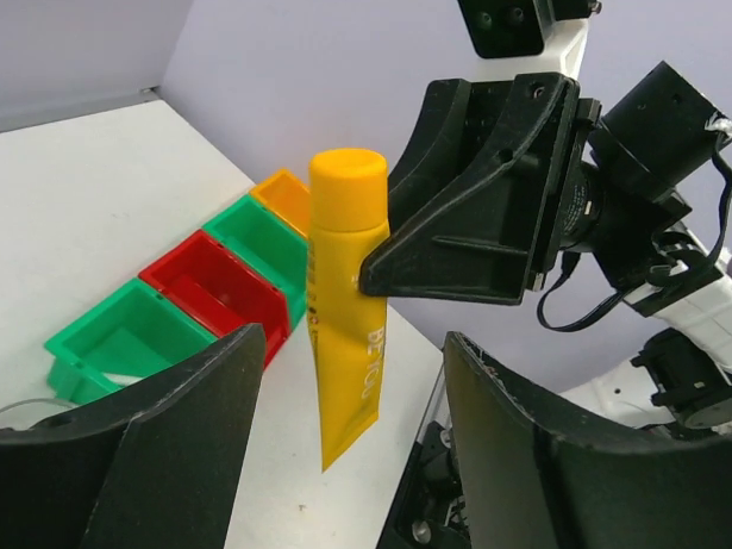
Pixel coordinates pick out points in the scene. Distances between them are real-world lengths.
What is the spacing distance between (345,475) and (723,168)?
0.516m

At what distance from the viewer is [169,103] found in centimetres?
88.6

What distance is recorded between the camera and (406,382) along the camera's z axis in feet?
2.535

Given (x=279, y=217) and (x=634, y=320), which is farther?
(x=634, y=320)

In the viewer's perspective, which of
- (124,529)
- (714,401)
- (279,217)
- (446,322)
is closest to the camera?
(124,529)

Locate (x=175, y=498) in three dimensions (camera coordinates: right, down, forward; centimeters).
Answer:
(-3.6, 4.2, 8.6)

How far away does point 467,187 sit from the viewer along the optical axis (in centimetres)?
19.0

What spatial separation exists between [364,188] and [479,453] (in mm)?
97

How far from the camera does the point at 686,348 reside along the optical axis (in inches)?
18.32

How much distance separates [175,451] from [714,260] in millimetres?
351

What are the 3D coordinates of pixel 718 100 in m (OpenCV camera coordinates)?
(0.456, -0.225, 0.602)

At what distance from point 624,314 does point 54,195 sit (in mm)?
864

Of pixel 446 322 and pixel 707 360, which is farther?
pixel 446 322

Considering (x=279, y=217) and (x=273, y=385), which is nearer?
(x=273, y=385)

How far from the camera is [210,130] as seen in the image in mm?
880

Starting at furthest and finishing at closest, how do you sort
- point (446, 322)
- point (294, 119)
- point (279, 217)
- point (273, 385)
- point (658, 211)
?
point (446, 322), point (294, 119), point (279, 217), point (273, 385), point (658, 211)

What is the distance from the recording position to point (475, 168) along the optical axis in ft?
0.635

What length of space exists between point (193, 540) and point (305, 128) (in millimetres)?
785

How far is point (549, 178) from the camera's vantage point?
20.0cm

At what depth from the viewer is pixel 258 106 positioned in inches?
32.50

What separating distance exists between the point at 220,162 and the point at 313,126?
0.178 m

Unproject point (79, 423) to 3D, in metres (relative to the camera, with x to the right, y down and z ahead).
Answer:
(-0.045, 0.024, 0.073)

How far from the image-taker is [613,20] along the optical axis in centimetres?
60.2
